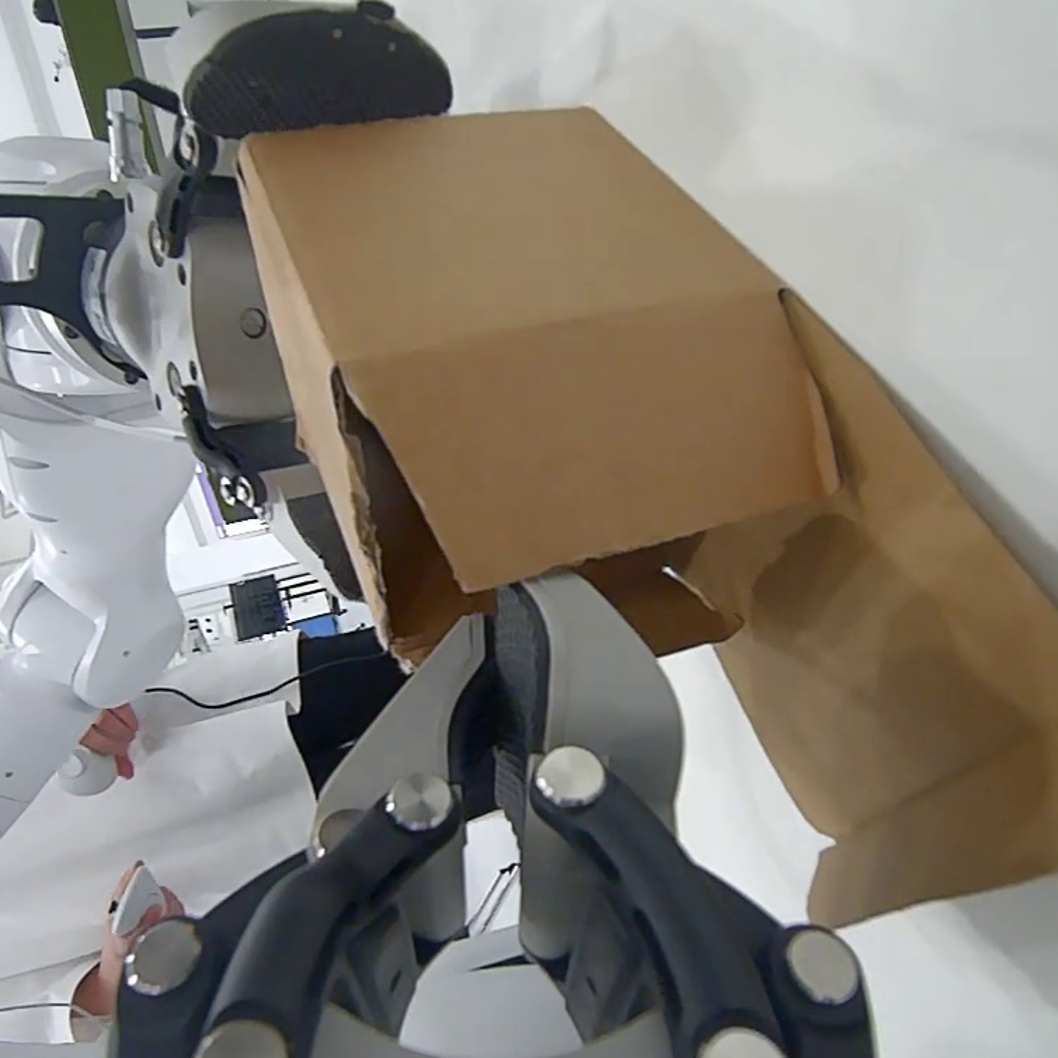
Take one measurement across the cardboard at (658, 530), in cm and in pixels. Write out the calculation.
Physical size ≈ 18.9 cm
Edges: (244, 146), (1031, 875)
Size in pixels = √((1031 - 244)² + (875 - 146)²) = 1073 px
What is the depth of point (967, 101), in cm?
7.8
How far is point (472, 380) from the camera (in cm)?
10.4
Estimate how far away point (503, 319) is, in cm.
10.7
